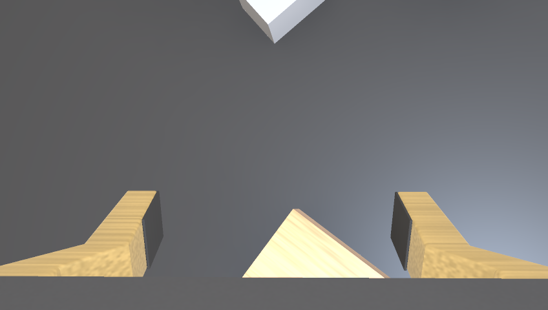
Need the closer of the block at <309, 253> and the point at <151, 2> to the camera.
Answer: the block at <309, 253>
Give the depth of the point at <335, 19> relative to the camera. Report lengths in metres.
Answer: about 0.173m
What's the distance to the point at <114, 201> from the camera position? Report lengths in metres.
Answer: about 0.175m
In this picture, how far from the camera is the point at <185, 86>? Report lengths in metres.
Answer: about 0.177m
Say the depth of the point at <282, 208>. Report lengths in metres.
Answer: about 0.168m
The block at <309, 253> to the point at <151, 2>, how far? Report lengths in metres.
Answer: about 0.111m
